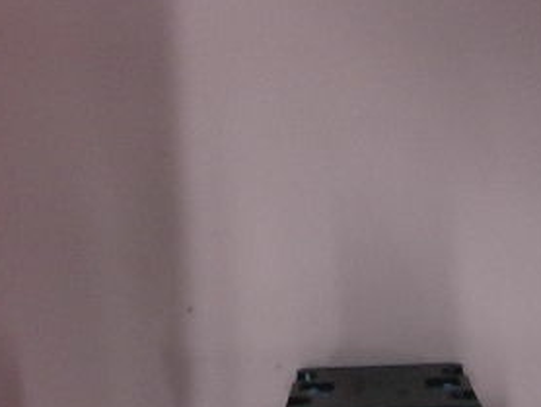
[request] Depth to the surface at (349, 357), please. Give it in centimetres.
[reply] 17.4 centimetres
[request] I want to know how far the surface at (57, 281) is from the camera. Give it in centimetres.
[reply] 17.7 centimetres
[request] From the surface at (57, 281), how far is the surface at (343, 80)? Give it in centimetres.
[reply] 6.6 centimetres
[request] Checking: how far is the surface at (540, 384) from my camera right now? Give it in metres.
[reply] 0.171 metres
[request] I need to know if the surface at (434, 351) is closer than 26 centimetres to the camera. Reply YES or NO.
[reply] YES
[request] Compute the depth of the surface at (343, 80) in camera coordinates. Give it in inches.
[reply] 6.6 inches
